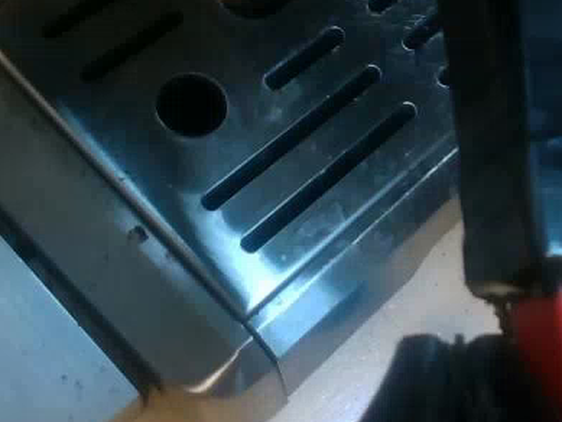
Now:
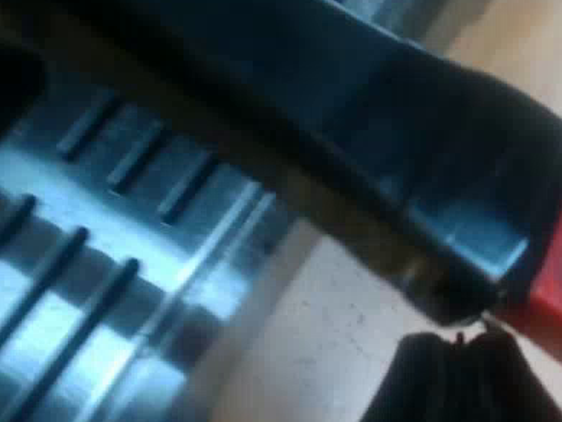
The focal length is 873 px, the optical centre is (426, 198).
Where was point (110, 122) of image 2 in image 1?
out of view
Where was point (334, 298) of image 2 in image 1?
hidden
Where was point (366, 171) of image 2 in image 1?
moved
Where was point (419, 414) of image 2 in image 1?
on the gripper
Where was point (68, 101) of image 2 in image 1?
out of view
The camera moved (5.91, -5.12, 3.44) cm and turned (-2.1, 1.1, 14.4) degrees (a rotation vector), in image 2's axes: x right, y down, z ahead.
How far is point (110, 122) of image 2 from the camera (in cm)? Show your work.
Match in image 1: out of view, so can't triangulate
Depth ≈ 24.2 cm
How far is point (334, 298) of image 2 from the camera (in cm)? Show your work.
Match in image 1: hidden, so can't triangulate
Depth ≈ 29.6 cm
